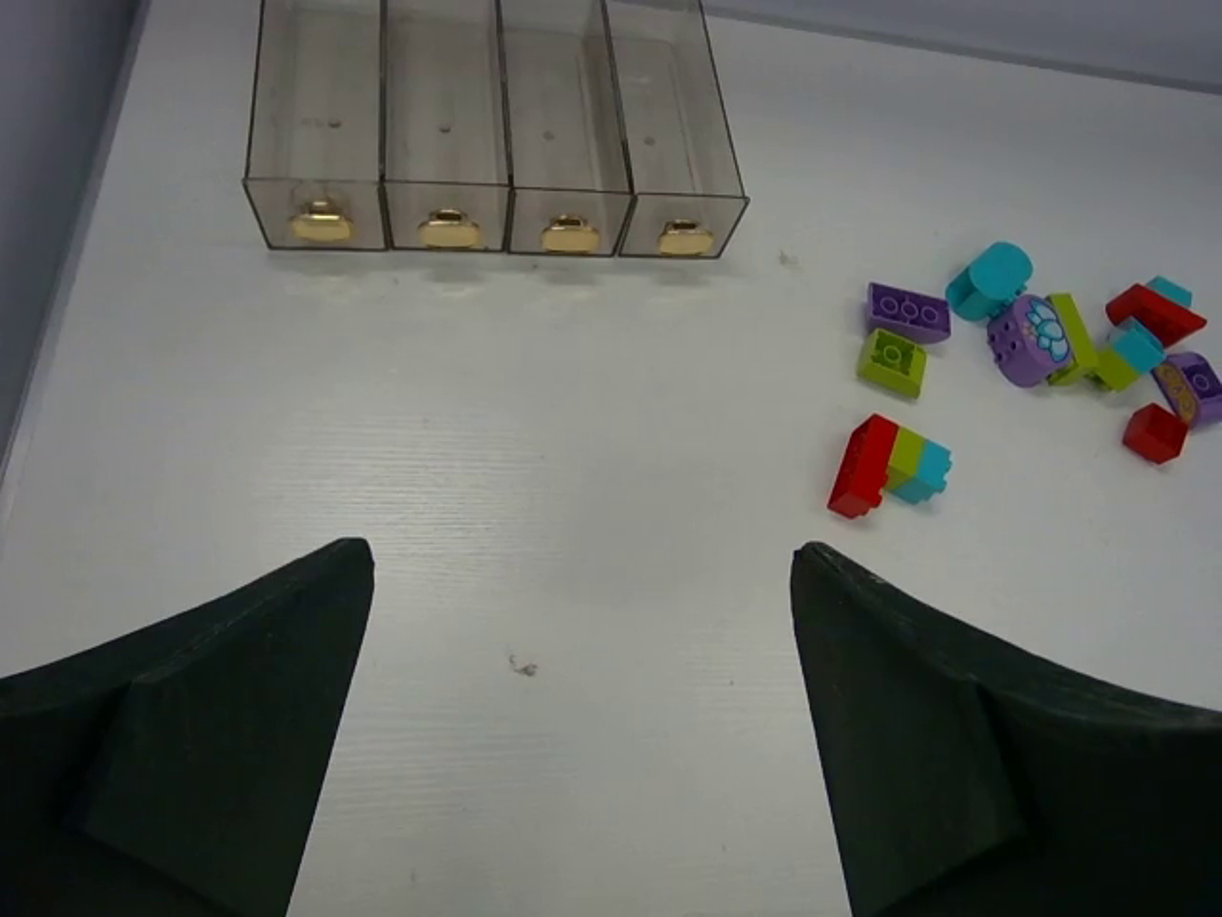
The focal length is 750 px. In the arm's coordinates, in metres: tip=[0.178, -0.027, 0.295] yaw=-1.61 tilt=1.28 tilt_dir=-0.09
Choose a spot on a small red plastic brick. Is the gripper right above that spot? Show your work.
Small red plastic brick: pixel (867, 453)
Where the gripper would land: (497, 696)
Gap right in the picture ≈ 0.223 m
Gap up in the picture ≈ 0.151 m
Picture right, in the arm's axes = (cos(yaw), sin(yaw)) = (cos(-1.61), sin(-1.61)) = (-0.039, -0.999)
Picture up, in the arm's axes = (-sin(yaw), cos(yaw)) = (0.999, -0.039)
Move = gap right · picture right + gap up · picture up = 0.223 · (-0.039, -0.999) + 0.151 · (0.999, -0.039) = (0.142, -0.229) m
New position = tip + move = (0.178, -0.027) + (0.142, -0.229) = (0.320, -0.256) m
Distance to move = √(0.142² + (-0.229)²) = 0.269 m
Lined up (within 0.02 m)? 0.269 ≥ 0.02, so no
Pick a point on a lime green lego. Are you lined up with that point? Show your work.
Lime green lego: pixel (892, 362)
Where the gripper would land: (497, 696)
Gap right in the picture ≈ 0.257 m
Gap up in the picture ≈ 0.227 m
Picture right, in the arm's axes = (cos(yaw), sin(yaw)) = (cos(-1.61), sin(-1.61)) = (-0.039, -0.999)
Picture up, in the arm's axes = (-sin(yaw), cos(yaw)) = (0.999, -0.039)
Move = gap right · picture right + gap up · picture up = 0.257 · (-0.039, -0.999) + 0.227 · (0.999, -0.039) = (0.217, -0.266) m
New position = tip + move = (0.178, -0.027) + (0.217, -0.266) = (0.395, -0.293) m
Distance to move = √(0.217² + (-0.266)²) = 0.343 m
Lined up (within 0.02 m)? 0.343 ≥ 0.02, so no
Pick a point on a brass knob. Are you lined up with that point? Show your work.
Brass knob: pixel (447, 228)
Where the gripper would land: (497, 696)
Gap right in the picture ≈ -0.052 m
Gap up in the picture ≈ 0.283 m
Picture right, in the arm's axes = (cos(yaw), sin(yaw)) = (cos(-1.61), sin(-1.61)) = (-0.039, -0.999)
Picture up, in the arm's axes = (-sin(yaw), cos(yaw)) = (0.999, -0.039)
Move = gap right · picture right + gap up · picture up = -0.052 · (-0.039, -0.999) + 0.283 · (0.999, -0.039) = (0.285, 0.041) m
New position = tip + move = (0.178, -0.027) + (0.285, 0.041) = (0.463, 0.014) m
Distance to move = √(0.285² + 0.041²) = 0.288 m
Lined up (within 0.02 m)? 0.288 ≥ 0.02, so no
